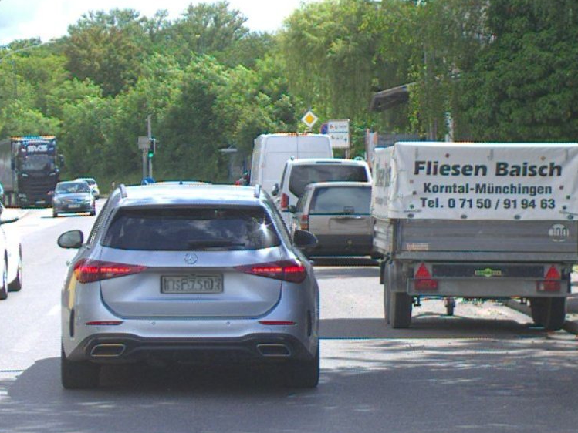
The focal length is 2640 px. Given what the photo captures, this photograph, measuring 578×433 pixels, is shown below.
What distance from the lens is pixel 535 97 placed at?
4274 centimetres

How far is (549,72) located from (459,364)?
71.4 ft

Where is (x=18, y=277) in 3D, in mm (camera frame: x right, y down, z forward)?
(-3399, 767, 33087)

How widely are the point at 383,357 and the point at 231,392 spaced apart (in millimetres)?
3660

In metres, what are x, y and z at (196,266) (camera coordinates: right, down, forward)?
(-0.61, 0.33, 17.28)

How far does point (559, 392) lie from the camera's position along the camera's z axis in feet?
61.6

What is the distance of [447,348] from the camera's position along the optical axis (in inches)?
911

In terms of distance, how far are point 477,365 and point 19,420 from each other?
573cm

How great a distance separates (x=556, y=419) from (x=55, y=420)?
315cm

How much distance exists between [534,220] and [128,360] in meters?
8.34

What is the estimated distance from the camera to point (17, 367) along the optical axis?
20670mm

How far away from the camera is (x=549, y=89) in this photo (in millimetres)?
42472

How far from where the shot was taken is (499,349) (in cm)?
2309

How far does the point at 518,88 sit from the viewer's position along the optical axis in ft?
140

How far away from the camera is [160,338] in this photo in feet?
56.3

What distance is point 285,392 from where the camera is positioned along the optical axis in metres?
18.5

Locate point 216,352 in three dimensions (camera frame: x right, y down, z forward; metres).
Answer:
(-0.47, 0.88, 17.25)
